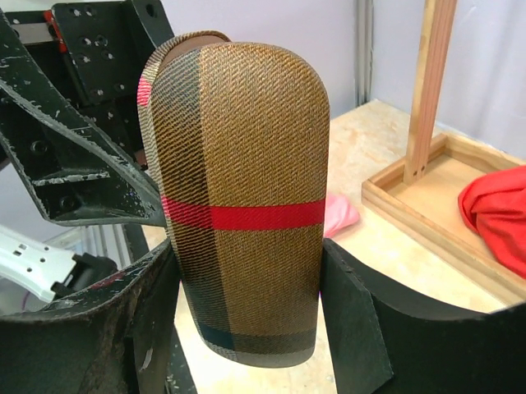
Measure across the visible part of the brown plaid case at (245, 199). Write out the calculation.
Physical size ≈ 5.7 cm
Edges: (161, 195), (324, 203)
Apparent size = √((324 - 161)² + (203 - 195)²) = 163 px
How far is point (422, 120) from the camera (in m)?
0.540
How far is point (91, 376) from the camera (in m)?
0.064
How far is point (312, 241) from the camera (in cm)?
11.9
